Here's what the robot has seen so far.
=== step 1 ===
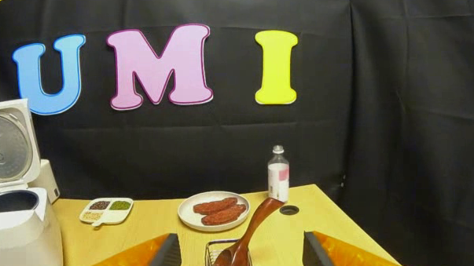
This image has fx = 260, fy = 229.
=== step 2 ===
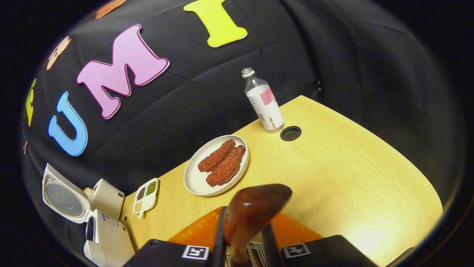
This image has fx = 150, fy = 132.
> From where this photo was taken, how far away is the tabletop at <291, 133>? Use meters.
Approximately 0.369 m.
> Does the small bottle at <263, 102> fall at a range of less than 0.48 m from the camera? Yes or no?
Yes.
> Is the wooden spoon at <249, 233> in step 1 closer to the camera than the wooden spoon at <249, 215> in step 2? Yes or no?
No.
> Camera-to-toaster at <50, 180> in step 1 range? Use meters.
Approximately 0.681 m.
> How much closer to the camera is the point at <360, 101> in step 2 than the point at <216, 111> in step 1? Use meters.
0.379 m.
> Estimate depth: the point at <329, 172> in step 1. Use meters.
Approximately 1.065 m.
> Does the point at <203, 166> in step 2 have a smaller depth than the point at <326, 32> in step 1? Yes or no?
Yes.
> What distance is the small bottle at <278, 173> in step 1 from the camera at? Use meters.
Approximately 0.699 m.
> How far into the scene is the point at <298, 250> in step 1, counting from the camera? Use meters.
Approximately 0.495 m.
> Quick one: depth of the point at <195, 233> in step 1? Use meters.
Approximately 0.583 m.
